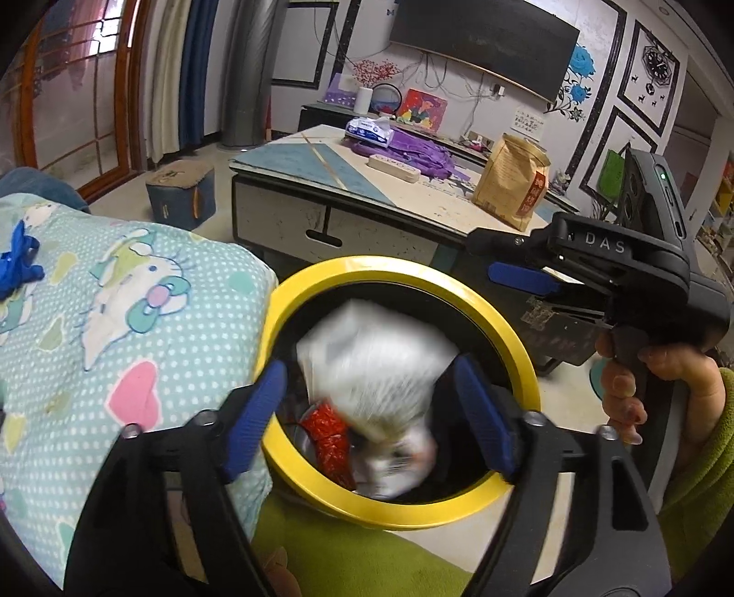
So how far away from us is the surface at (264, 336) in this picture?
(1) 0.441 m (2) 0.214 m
2
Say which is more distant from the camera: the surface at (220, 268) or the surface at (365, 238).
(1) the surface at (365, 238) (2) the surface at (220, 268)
1
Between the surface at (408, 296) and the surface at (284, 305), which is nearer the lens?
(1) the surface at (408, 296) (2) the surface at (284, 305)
2
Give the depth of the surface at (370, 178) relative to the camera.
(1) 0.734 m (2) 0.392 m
1
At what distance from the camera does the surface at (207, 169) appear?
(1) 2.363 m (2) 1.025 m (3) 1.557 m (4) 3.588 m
2
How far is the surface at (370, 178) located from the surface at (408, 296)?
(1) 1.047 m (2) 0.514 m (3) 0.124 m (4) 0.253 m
2
